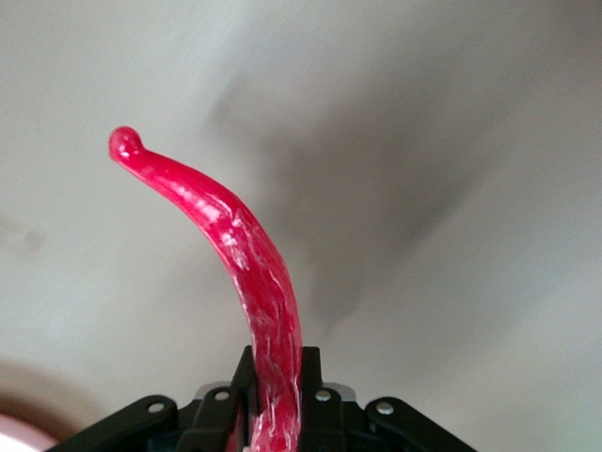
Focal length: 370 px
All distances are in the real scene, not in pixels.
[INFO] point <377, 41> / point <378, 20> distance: 1.0cm
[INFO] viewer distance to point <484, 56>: 18.5cm
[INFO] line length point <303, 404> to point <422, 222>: 14.4cm
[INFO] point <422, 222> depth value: 22.3cm
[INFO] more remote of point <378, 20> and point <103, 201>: Point <103, 201>
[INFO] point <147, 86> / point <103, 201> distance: 7.2cm
